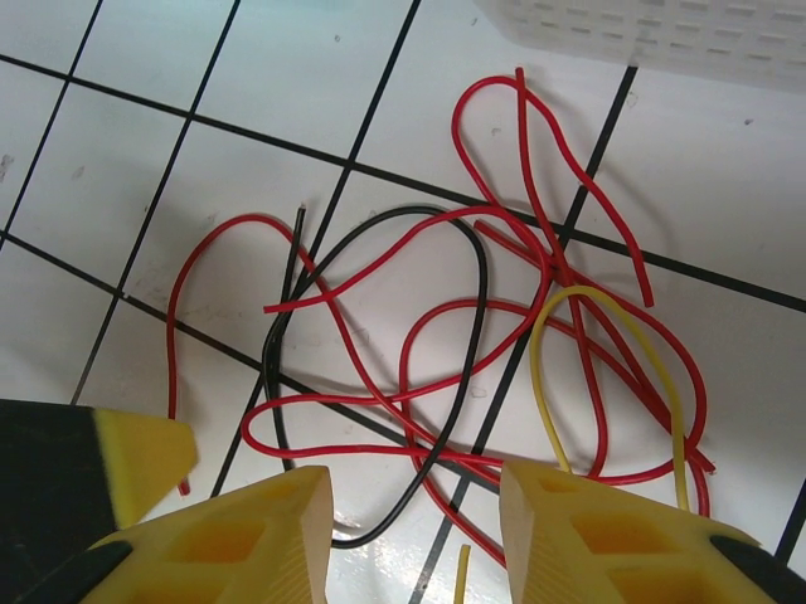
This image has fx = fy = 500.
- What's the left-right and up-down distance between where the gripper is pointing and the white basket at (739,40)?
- 9.7 cm right, 7.8 cm up
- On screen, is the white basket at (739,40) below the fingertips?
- no
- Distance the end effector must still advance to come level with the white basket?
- 9.8 cm
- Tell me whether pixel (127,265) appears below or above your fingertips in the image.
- above
